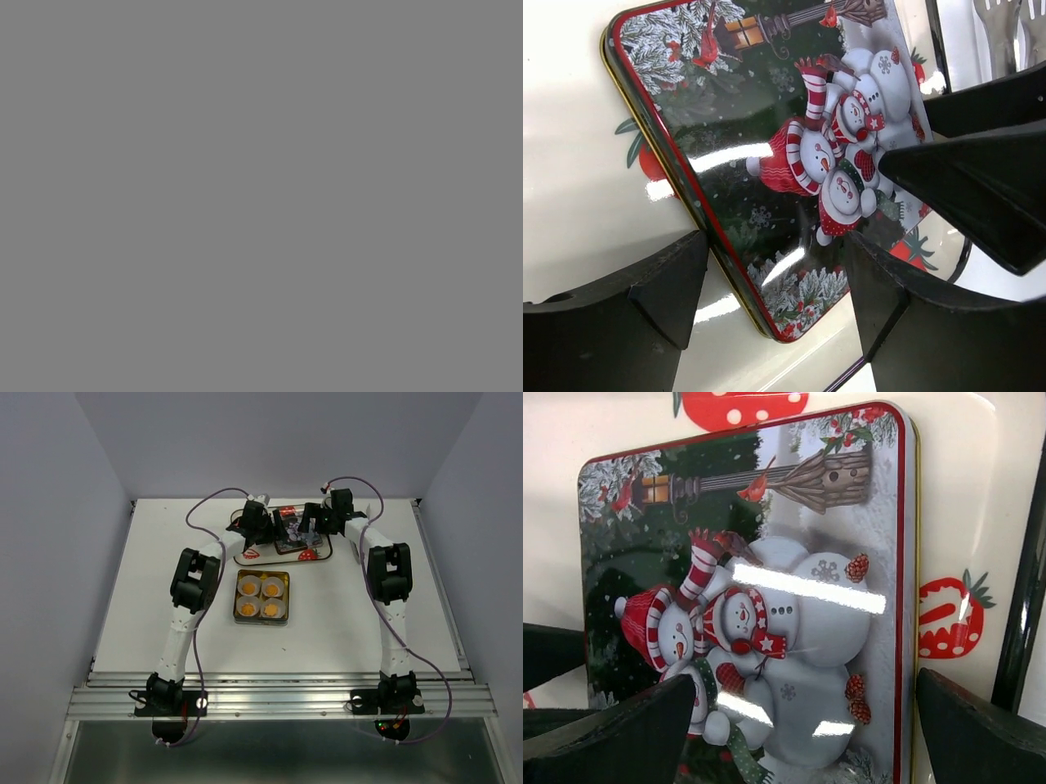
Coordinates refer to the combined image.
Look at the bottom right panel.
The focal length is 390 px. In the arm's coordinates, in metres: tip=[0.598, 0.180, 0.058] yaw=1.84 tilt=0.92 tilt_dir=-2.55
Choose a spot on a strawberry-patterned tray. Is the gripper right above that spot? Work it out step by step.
Strawberry-patterned tray: pixel (963, 480)
Spot straight below the gripper: (804, 680)
Offset right in the image ≈ 0.057 m
Offset up in the image ≈ 0.070 m
Image right, in the arm's axes = (cos(yaw), sin(yaw)) = (cos(1.84), sin(1.84)) = (-0.266, 0.964)
Image up, in the arm's axes = (-sin(yaw), cos(yaw)) = (-0.964, -0.266)
Move = offset right × image right + offset up × image up = 0.057 × (-0.266, 0.964) + 0.070 × (-0.964, -0.266) = (-0.083, 0.036) m
New position = tip + move = (0.598, 0.180) + (-0.083, 0.036) = (0.515, 0.216) m
Length of the move = √((-0.083)² + 0.036²) = 0.090 m
Lined up (within 0.02 m)? 0.090 ≥ 0.02, so no
